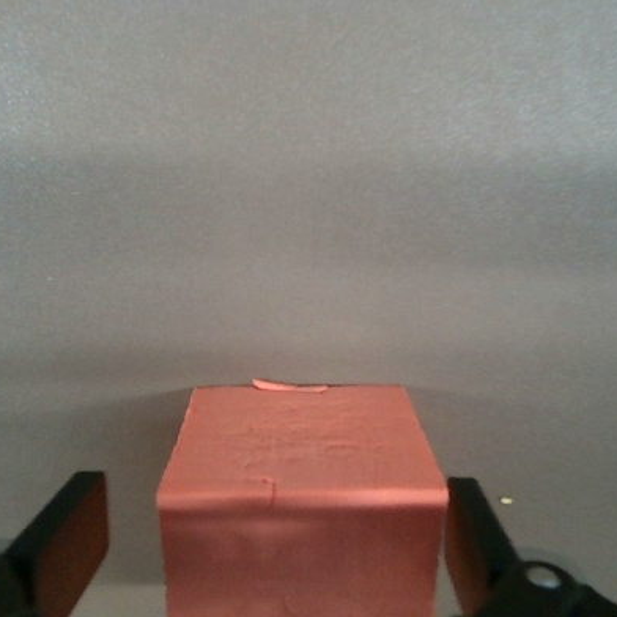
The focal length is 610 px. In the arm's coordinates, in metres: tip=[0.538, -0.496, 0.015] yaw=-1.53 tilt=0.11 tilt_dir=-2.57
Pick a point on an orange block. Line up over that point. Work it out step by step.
Orange block: pixel (299, 466)
Going straight down, the gripper lands at: (276, 514)
Gap right in the picture ≈ 0.006 m
Gap up in the picture ≈ 0.027 m
Picture right, in the arm's axes = (cos(yaw), sin(yaw)) = (cos(-1.53), sin(-1.53)) = (0.041, -0.999)
Picture up, in the arm's axes = (-sin(yaw), cos(yaw)) = (0.999, 0.041)
Move = gap right × picture right + gap up × picture up = 0.006 × (0.041, -0.999) + 0.027 × (0.999, 0.041) = (0.027, -0.005) m
Goal = tip + move = (0.538, -0.496) + (0.027, -0.005) = (0.565, -0.501) m
Distance to move = √(0.027² + (-0.005)²) = 0.027 m
Lined up before moving (within 0.02 m)? 0.027 ≥ 0.02, so no
